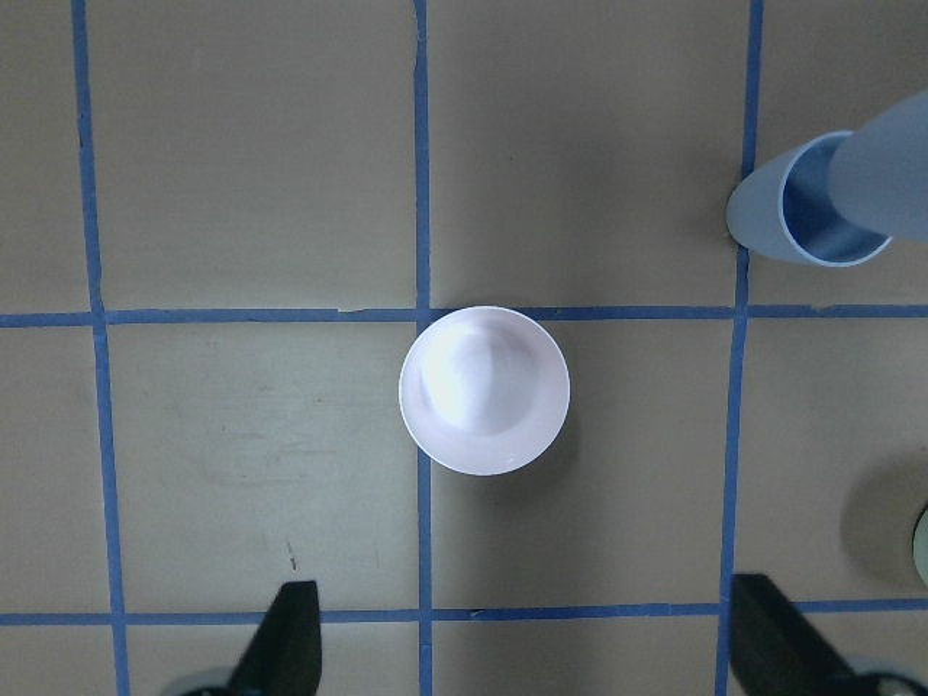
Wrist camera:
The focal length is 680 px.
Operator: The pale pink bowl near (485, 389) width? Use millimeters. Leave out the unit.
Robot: 120
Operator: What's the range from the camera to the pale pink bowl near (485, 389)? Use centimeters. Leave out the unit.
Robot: 51.4
